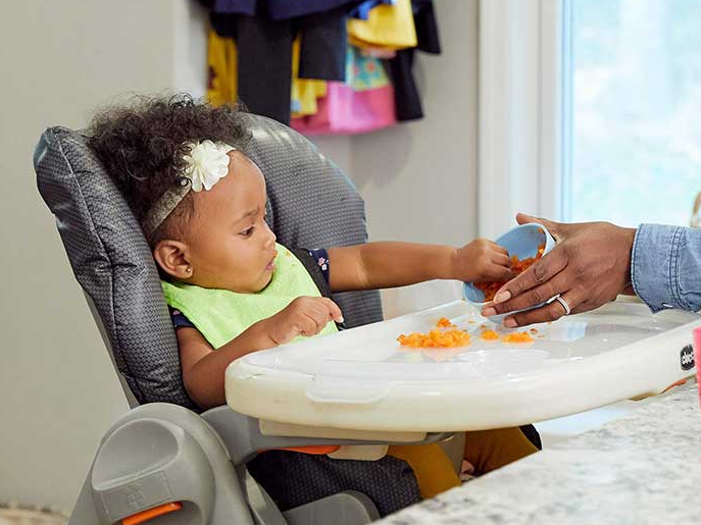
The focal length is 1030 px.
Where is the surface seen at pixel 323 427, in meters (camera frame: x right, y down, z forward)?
(-0.03, 0.16, 1.00)

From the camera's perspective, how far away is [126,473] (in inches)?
45.5

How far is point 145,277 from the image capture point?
4.20 feet

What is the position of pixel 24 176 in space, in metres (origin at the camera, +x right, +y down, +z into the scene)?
(-0.76, -0.20, 2.40)

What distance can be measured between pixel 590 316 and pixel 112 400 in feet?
4.57

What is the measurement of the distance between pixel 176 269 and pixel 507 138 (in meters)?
1.46

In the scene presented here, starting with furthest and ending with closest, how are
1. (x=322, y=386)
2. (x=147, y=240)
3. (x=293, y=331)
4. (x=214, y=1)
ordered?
(x=214, y=1) → (x=147, y=240) → (x=293, y=331) → (x=322, y=386)

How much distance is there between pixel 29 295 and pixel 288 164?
3.57 feet

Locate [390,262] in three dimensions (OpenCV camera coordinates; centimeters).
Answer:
(6, 0, 159)

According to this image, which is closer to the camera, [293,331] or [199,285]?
[293,331]

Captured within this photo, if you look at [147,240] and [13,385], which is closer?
[147,240]

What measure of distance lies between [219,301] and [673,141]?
1.65 m

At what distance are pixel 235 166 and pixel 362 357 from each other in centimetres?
41

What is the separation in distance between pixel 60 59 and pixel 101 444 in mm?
1393

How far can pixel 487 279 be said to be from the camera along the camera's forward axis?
143 centimetres

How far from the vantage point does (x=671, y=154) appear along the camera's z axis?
2658 mm

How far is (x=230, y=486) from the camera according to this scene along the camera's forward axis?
1.13 meters

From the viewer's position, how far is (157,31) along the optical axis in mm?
2246

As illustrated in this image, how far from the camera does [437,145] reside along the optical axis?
2807mm

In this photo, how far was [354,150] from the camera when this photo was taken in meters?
2.98

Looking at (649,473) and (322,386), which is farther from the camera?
(322,386)

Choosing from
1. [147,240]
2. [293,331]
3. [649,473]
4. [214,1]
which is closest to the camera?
[649,473]

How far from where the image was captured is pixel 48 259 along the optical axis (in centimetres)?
241
